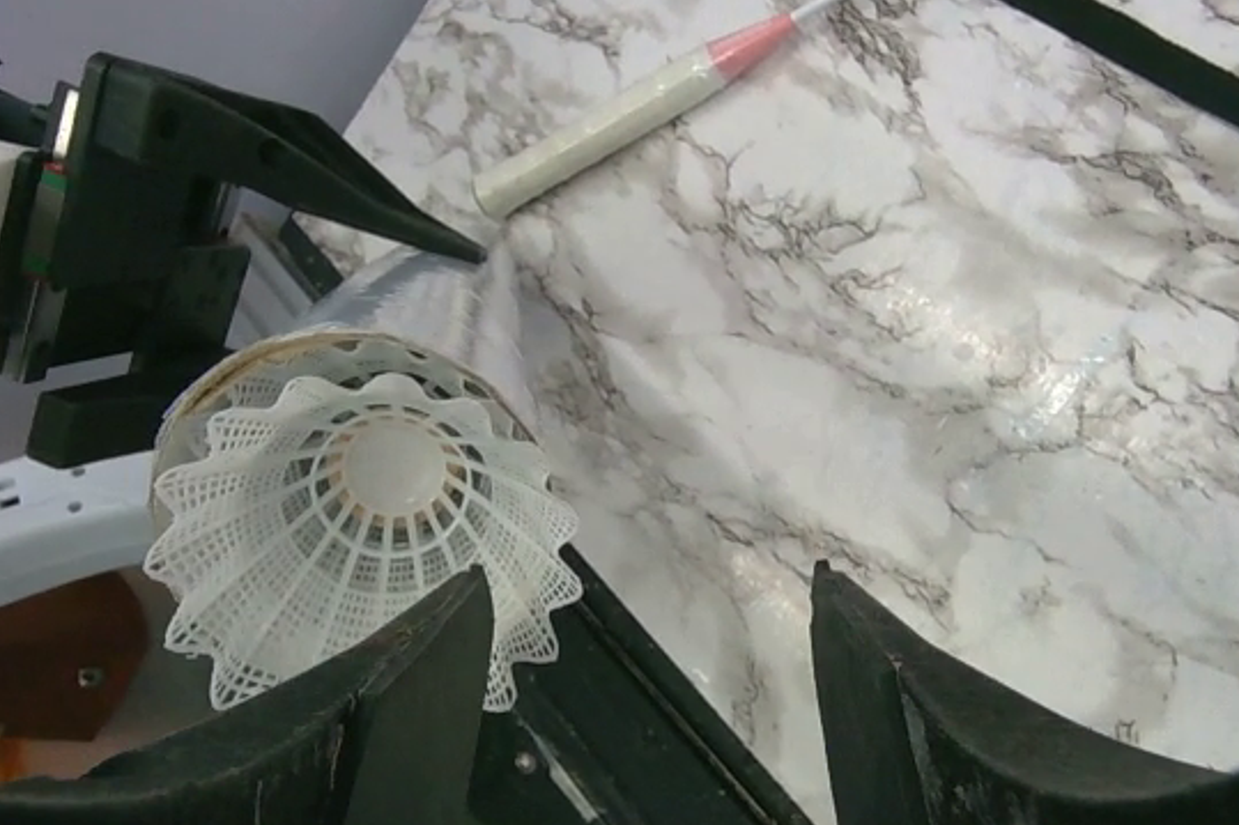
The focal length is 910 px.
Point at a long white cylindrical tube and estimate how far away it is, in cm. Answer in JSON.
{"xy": [688, 79], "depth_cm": 47.7}
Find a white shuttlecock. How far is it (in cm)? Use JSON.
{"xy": [329, 504], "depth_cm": 19.4}
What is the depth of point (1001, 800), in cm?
6.0
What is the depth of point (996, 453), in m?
0.391
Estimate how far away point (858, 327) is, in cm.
43.1
